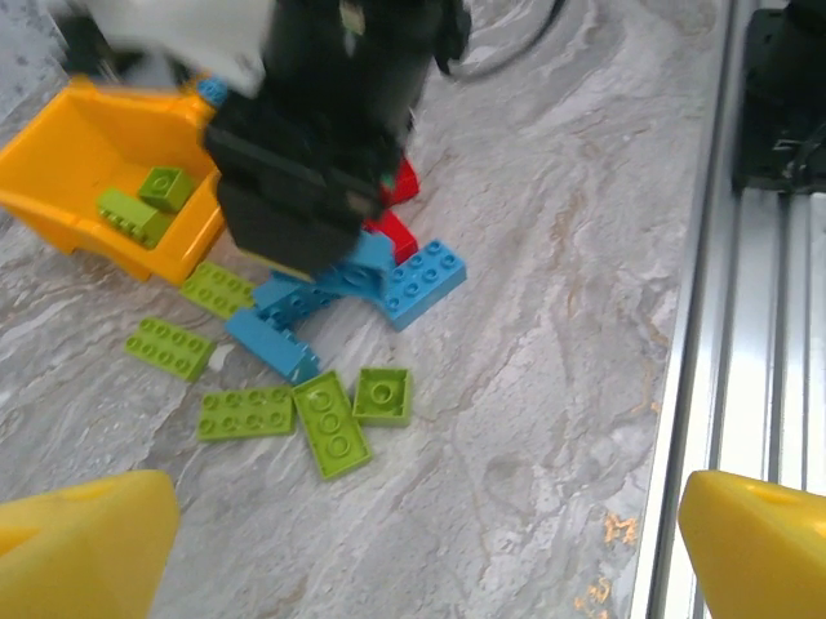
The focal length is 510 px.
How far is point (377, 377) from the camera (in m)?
0.32
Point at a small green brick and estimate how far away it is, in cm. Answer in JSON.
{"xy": [133, 218], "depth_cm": 39.7}
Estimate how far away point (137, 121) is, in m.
0.41
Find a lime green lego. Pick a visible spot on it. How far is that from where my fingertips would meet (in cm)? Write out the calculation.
Where the fingertips would meet: at (426, 500), depth ≈ 9.3 cm
Lime green lego: at (340, 445), depth ≈ 30.7 cm
Ahead = object depth - fingertip depth = 30.7 - 9.3 = 21.4 cm
Right of the fingertips ≈ -4.9 cm
Down from the fingertips ≈ 4.7 cm
Straight-line distance = sqrt(ahead^2 + right^2 + down^2) = sqrt(21.4^2 + (-4.9)^2 + 4.7^2) = 22.5 cm
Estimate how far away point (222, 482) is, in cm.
31.7
